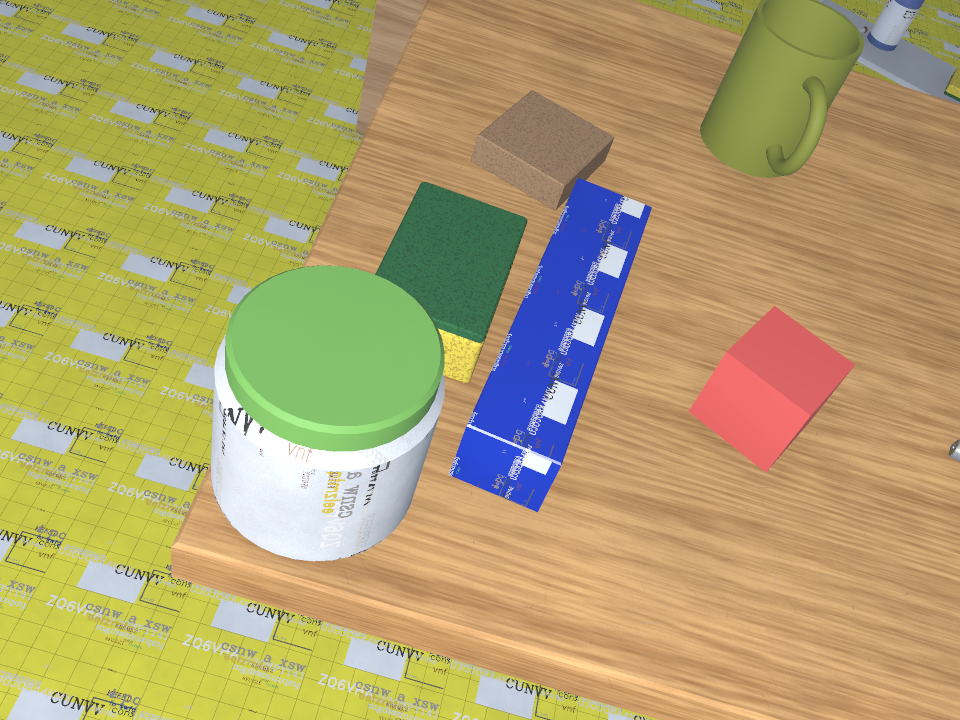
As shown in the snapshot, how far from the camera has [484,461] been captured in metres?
0.451

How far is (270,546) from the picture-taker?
0.414 metres

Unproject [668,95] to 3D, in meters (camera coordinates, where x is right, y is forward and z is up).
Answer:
(0.130, 0.707, 0.183)

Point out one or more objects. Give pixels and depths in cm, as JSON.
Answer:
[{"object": "sponge", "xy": [454, 267], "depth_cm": 50.0}]

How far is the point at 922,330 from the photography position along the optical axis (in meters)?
0.607

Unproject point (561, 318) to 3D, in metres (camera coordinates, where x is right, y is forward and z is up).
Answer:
(0.039, 0.490, 0.020)

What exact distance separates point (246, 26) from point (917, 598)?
2030 millimetres

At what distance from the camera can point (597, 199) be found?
0.553 meters

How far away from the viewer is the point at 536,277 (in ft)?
1.654

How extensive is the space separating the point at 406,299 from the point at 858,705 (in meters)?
0.261

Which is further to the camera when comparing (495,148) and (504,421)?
(495,148)

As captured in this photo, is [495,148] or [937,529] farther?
[495,148]

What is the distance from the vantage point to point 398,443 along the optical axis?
378 mm

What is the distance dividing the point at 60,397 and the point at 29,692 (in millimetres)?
448

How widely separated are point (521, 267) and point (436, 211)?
6.7cm

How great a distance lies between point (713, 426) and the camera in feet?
1.701

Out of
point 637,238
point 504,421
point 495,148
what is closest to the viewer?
point 504,421

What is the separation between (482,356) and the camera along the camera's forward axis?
51.8 cm
